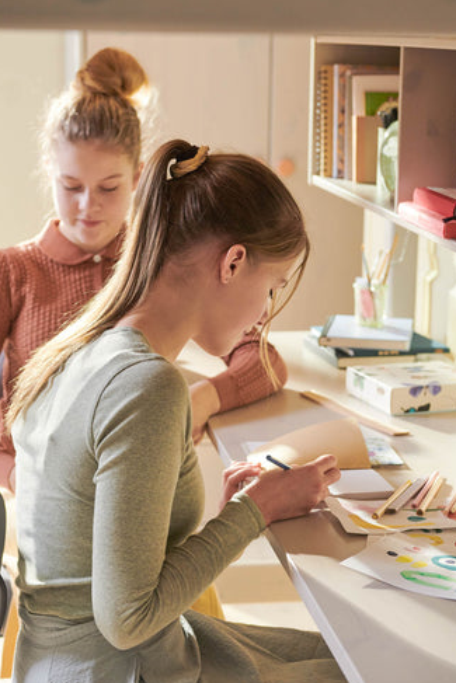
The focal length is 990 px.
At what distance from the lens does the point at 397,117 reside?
206 centimetres

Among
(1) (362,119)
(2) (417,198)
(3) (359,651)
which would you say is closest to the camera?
(3) (359,651)

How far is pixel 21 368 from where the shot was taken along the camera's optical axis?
1.81 metres

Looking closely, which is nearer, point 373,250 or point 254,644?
point 254,644

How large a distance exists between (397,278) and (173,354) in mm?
1356

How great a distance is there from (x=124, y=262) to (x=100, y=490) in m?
0.37

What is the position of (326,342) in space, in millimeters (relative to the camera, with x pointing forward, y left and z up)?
(2261, -224, -3)

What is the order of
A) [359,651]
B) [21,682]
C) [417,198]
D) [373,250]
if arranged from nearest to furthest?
1. [359,651]
2. [21,682]
3. [417,198]
4. [373,250]

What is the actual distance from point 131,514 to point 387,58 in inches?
66.0

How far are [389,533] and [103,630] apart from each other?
43 centimetres

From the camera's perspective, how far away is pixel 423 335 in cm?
240

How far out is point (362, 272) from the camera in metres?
3.25

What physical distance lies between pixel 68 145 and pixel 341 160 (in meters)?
0.76

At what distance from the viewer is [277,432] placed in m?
1.76

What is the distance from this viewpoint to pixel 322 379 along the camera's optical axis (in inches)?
84.0

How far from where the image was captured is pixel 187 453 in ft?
4.00

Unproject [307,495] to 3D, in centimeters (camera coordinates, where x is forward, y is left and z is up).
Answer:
(138, -11, -22)

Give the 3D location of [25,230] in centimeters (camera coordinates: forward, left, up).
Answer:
(360, 74, 41)

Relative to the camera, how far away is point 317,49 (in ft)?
7.95

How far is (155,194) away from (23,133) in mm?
2390

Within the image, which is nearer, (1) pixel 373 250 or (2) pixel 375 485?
(2) pixel 375 485

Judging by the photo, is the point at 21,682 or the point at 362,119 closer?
the point at 21,682

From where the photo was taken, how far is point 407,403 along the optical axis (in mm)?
1906
